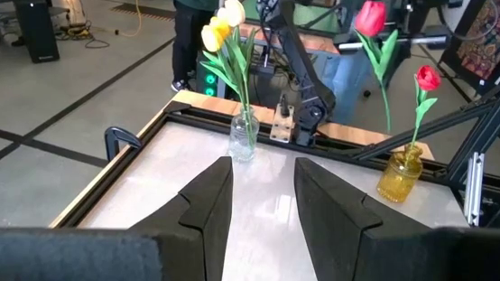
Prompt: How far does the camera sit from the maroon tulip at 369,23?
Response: 474 mm.

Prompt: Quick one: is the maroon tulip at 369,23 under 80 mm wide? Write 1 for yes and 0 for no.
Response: 1

